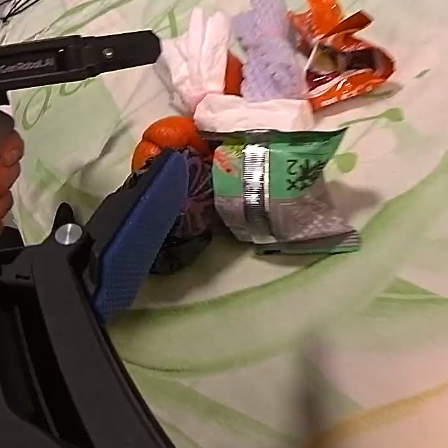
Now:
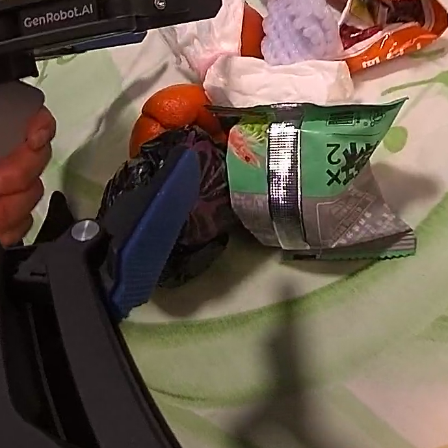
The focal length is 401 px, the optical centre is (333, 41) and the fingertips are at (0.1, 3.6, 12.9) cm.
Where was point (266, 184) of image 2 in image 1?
[242, 190]
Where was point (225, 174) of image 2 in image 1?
[211, 182]
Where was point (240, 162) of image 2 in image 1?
[223, 173]
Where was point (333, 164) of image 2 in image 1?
[292, 174]
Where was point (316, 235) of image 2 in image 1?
[279, 229]
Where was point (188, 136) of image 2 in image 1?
[182, 154]
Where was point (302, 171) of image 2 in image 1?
[269, 180]
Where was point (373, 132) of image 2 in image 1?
[322, 152]
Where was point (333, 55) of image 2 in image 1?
[298, 95]
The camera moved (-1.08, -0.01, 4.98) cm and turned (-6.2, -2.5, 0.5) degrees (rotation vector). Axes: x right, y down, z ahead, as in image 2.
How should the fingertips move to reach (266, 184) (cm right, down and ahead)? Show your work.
Same point in image 1: (242, 190)
Lens distortion: too large to triangulate
Depth ≈ 13.4 cm
Right of the camera ≈ -2.4 cm
Down from the camera ≈ 5.1 cm
Offset = (right, down, depth) - fingertips = (-2.4, 5.1, 13.4) - (0.1, 3.6, 12.9) = (-2.5, 1.5, 0.5) cm
Between the fingers? maybe
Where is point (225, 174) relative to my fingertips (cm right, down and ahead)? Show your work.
Same point in image 1: (211, 182)
Lens distortion: too large to triangulate
Depth ≈ 13.9 cm
Right of the camera ≈ -4.0 cm
Down from the camera ≈ 4.9 cm
Offset = (right, down, depth) - fingertips = (-4.0, 4.9, 13.9) - (0.1, 3.6, 12.9) = (-4.1, 1.3, 1.0) cm
Between the fingers? maybe
